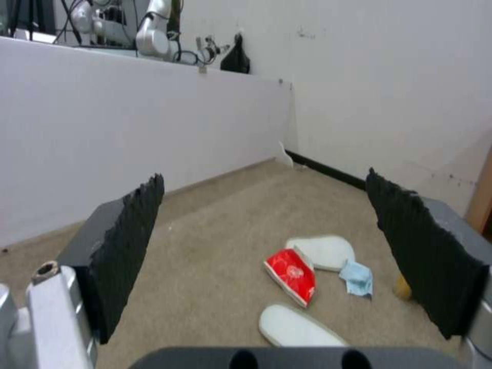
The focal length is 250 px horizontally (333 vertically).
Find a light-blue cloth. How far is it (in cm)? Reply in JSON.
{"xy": [357, 275], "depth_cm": 78.7}
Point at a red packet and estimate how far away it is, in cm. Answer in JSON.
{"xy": [289, 267], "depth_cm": 75.4}
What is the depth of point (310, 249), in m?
0.853
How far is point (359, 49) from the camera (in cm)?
147.3
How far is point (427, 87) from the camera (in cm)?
130.1
